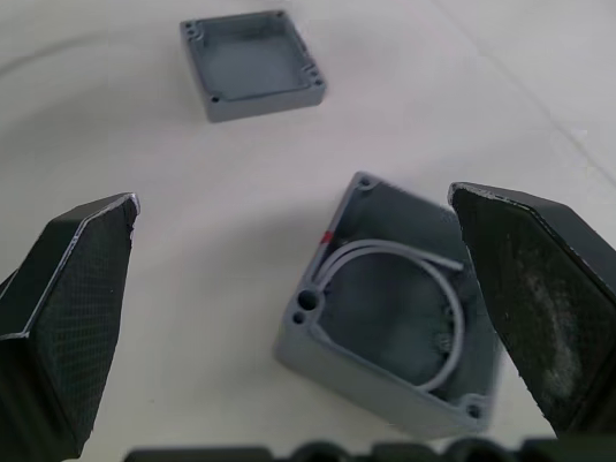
Can you estimate how wide the lid seen at 250,61 actually is? (Unit: cm) Return JSON. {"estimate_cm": 7.3}
Which lies at a shorter distance from the camera: the box seen at 395,318 or the lid seen at 250,61? Return JSON. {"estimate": "box"}
